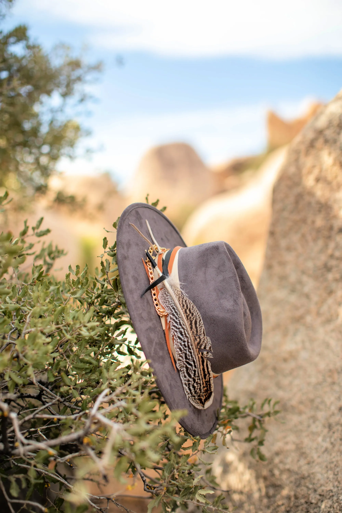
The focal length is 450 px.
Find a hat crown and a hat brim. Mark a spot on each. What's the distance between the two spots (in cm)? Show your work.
Hat crown: at (223, 302), depth ≈ 66.2 cm
Hat brim: at (151, 318), depth ≈ 63.9 cm
Difference across the image ≈ 10.7 cm
Depth difference = 66.2 − 63.9 = 2.3 cm
Total distance = √(difference across the image² + depth difference²) = √(10.7² + 2.3²) = 10.9 cm
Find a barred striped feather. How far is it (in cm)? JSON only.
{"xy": [189, 347], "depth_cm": 65.4}
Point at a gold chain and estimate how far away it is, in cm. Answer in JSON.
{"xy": [152, 280], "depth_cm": 66.7}
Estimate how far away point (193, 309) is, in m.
0.665
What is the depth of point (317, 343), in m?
0.964
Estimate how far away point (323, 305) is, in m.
0.984
